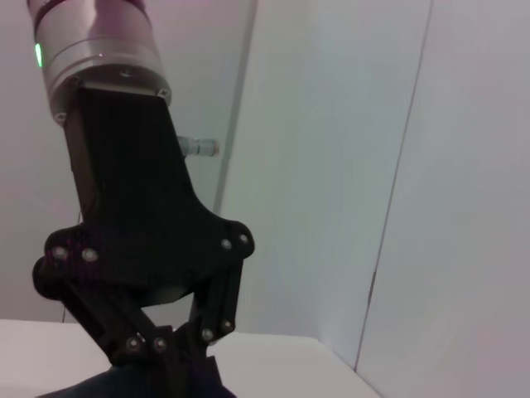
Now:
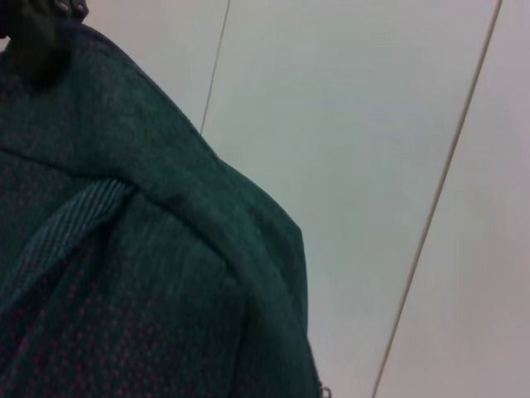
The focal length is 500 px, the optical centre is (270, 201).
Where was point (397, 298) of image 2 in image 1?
out of view
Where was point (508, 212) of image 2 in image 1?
out of view
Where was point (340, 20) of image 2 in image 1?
out of view
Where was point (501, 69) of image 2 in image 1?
out of view
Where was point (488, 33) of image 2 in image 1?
out of view
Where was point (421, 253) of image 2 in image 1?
out of view
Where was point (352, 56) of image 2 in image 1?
out of view
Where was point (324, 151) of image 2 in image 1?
out of view
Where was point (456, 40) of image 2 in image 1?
out of view
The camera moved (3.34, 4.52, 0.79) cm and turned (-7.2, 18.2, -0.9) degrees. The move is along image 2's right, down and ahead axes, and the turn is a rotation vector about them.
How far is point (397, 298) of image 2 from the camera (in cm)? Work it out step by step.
Same point in image 1: out of view, so can't triangulate
Estimated depth ~ 46.3 cm
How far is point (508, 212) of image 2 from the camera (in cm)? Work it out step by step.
Same point in image 1: out of view, so can't triangulate
Estimated depth ~ 39.8 cm
